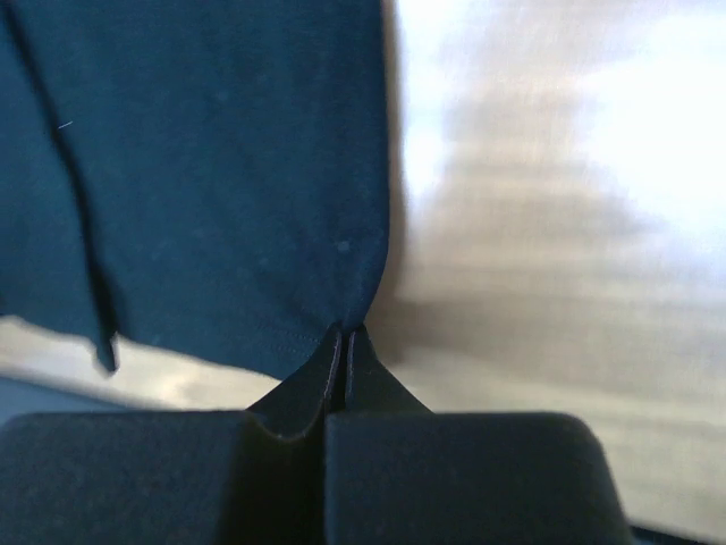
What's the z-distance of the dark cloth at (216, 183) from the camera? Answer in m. roughly 0.148 m
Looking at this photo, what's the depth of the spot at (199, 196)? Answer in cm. roughly 15.4 cm
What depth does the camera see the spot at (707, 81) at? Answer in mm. roughly 93 mm
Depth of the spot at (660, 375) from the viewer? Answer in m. roughly 0.127 m
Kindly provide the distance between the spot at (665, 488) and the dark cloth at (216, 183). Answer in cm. roughly 18.0 cm
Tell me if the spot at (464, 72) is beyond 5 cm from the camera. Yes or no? yes
